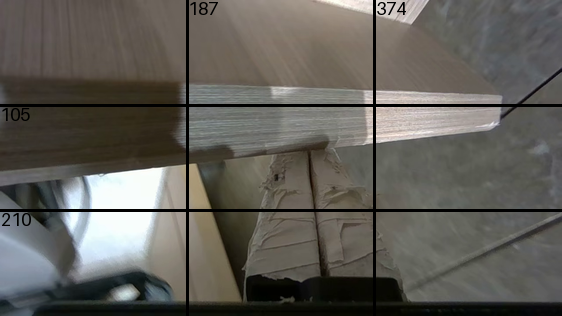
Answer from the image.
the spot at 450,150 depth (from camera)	31.4 centimetres
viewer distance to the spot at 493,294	31.4 centimetres
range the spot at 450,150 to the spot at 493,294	16.6 centimetres
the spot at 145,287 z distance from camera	31.5 centimetres
